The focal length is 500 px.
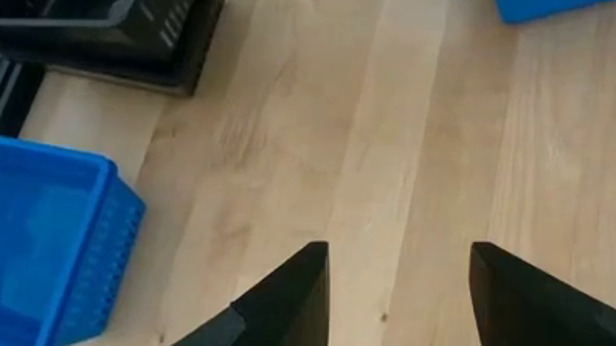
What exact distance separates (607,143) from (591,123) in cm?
1.5

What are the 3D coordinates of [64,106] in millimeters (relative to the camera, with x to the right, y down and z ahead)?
(-182, -50, 394)

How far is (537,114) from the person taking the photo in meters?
0.293

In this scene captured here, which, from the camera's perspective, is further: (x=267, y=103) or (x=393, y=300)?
(x=267, y=103)

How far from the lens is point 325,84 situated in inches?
13.39

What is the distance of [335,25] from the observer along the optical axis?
35.3cm

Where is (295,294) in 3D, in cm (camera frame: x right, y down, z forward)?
(-0.2, 1.9, 7.9)

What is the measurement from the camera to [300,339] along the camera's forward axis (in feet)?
0.247

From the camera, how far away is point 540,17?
0.312 metres

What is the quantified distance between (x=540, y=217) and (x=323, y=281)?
0.224m

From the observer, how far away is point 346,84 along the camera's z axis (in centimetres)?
33.6

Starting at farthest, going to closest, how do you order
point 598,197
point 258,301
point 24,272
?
point 24,272 > point 598,197 > point 258,301

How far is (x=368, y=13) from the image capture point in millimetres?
349

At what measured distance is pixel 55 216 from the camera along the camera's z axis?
35.4cm

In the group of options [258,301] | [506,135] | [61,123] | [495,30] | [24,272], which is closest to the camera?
[258,301]

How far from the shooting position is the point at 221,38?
376 millimetres

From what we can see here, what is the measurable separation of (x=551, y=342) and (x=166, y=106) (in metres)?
0.339

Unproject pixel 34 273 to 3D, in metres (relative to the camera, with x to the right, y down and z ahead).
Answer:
(-0.179, 0.067, 0.346)

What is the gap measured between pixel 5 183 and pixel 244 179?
6.98 inches

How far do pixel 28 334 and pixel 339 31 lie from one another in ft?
0.889

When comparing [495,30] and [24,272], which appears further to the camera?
[24,272]

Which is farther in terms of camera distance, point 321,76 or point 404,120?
point 321,76

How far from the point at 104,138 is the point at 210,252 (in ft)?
0.405
